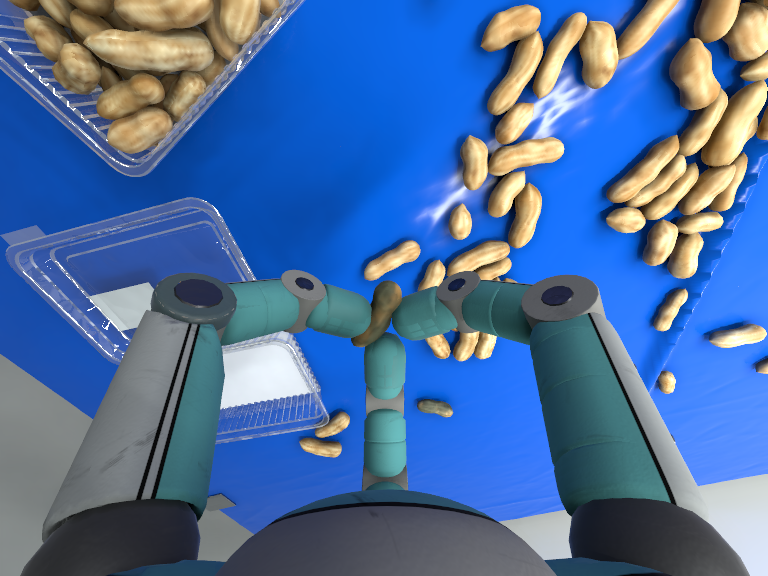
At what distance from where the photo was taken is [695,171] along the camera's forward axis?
21.9 centimetres

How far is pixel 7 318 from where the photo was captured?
11.72 inches

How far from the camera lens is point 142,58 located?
0.160 meters

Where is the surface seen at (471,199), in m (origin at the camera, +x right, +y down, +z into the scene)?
(0.071, -0.072, 0.240)

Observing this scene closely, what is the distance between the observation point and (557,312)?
0.087 m

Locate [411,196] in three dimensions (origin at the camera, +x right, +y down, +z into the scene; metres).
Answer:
(0.022, -0.074, 0.239)

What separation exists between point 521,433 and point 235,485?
0.433 meters

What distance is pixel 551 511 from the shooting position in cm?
50.9

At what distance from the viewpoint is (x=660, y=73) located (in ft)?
0.654

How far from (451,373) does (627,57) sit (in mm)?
300

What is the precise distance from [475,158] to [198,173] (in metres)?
0.208

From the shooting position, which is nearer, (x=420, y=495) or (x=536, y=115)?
(x=420, y=495)

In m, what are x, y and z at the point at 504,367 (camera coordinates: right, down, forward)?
(0.136, 0.090, 0.336)

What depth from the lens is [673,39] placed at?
0.191 metres

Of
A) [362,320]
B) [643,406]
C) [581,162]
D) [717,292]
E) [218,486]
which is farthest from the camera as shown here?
[218,486]

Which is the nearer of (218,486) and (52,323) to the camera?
(52,323)

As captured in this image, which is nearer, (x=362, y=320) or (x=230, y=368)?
(x=362, y=320)

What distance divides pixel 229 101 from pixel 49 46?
0.090 metres

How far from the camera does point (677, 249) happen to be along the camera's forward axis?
0.825 ft

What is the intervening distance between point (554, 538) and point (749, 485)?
32.6 cm

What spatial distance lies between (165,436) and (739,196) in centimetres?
37.5

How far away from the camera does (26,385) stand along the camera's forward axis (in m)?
0.938

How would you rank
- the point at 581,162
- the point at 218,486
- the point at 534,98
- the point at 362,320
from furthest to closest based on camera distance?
the point at 218,486 → the point at 581,162 → the point at 534,98 → the point at 362,320
